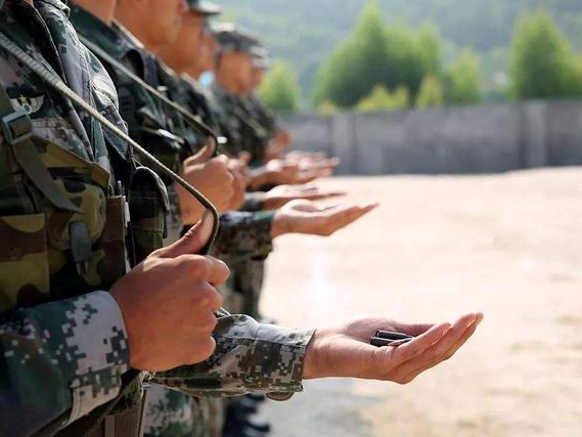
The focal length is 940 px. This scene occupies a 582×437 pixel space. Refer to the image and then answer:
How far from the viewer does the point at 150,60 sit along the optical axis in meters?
2.59

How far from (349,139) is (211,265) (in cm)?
2472

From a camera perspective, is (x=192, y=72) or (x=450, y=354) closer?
(x=450, y=354)

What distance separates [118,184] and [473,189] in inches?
570

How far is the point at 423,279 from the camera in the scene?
7409 millimetres

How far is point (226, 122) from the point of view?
17.0 feet

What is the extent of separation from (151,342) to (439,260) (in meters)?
7.36

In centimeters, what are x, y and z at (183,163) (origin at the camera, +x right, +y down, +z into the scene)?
(-28, -14, 244)

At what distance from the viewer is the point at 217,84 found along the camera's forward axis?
26.7ft

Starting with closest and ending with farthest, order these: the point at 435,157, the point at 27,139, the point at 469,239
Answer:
the point at 27,139
the point at 469,239
the point at 435,157

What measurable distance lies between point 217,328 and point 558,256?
7.03 m

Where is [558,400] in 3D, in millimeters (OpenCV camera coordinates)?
(1216, 826, 4257)

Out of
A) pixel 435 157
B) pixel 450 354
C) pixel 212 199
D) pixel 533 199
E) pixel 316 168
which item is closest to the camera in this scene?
pixel 450 354

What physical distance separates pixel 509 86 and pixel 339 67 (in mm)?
8292

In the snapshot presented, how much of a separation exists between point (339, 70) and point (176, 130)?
38.6m

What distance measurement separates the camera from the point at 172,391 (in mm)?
2380

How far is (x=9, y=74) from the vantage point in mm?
1221

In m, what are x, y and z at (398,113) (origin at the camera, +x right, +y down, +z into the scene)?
(2.95, -2.89, 25.74)

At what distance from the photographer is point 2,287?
117 centimetres

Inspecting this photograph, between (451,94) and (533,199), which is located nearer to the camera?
(533,199)

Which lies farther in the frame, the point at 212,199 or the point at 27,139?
the point at 212,199

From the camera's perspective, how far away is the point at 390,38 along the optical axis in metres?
41.7

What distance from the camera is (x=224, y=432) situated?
428 cm
